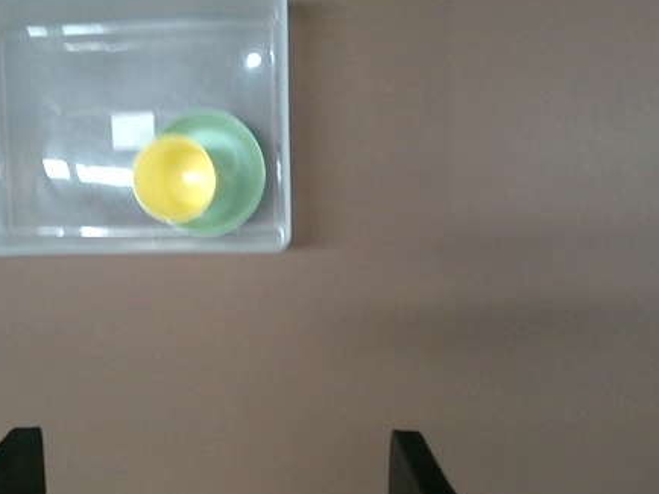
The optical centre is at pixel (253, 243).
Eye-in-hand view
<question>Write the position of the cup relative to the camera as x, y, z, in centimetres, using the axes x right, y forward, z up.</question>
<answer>-6.7, 50.6, 5.7</answer>
